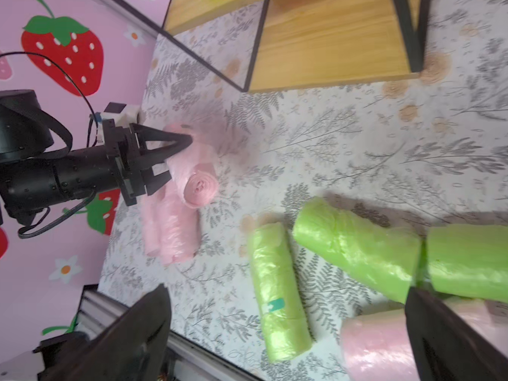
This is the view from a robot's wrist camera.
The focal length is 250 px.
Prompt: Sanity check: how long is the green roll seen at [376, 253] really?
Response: 128 millimetres

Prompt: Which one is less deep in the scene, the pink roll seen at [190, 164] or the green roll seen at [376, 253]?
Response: the green roll

